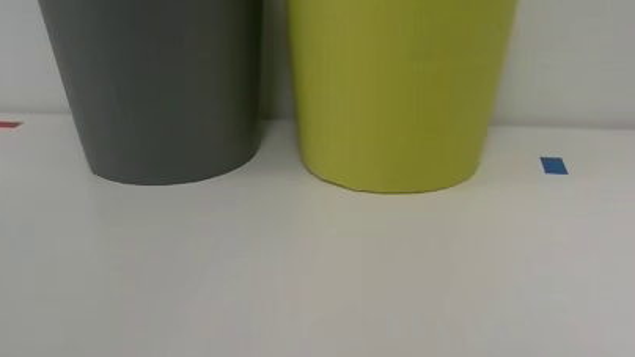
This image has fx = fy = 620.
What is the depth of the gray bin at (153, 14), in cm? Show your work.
True size ≈ 16.5 cm
Edge pixels: (46, 25), (260, 25)
Size in the image = 260 - 46 = 214 px
Depth = focal length · true size / size in the image = 620 · 16.5 / 214 = 47.8 cm
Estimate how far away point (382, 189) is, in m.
0.489
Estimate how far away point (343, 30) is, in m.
0.433
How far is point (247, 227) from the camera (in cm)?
44.6
